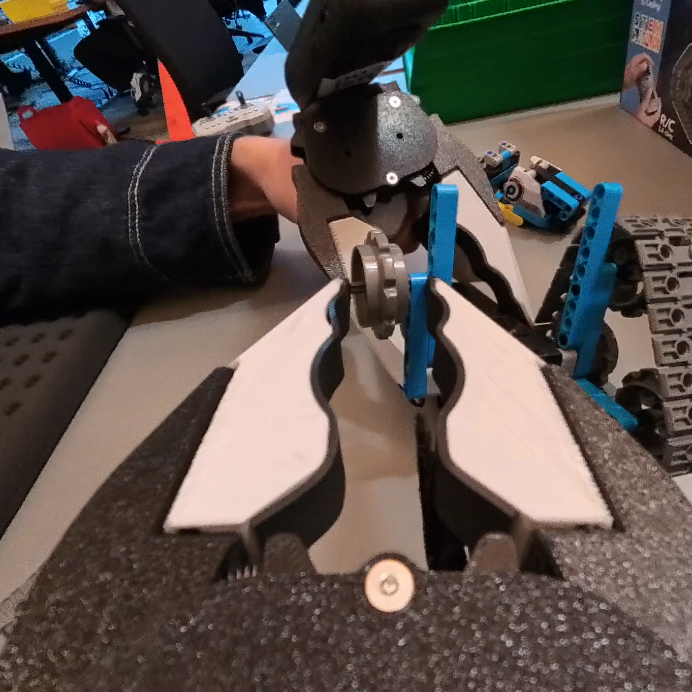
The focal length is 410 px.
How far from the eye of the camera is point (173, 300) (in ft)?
1.219

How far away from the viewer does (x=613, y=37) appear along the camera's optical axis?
1.244ft

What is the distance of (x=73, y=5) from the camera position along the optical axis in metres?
2.666

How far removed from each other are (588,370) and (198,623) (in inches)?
7.08

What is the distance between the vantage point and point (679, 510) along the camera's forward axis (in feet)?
0.195

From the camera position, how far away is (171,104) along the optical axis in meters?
2.349

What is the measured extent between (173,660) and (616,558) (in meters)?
0.057

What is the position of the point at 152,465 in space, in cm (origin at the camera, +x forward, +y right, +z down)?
(7.8, -3.3, 2.0)

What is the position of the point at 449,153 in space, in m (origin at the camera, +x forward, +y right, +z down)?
(0.214, 0.059, -0.107)

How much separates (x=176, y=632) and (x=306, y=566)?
0.054ft

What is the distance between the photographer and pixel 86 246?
317mm

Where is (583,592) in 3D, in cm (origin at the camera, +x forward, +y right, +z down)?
(4.9, 3.0, 3.0)

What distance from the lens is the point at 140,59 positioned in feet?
9.740

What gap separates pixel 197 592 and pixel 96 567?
0.016m

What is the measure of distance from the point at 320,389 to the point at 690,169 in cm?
40.5

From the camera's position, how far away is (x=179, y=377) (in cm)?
30.8

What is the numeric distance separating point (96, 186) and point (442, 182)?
248 mm

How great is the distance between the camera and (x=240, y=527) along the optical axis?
67mm
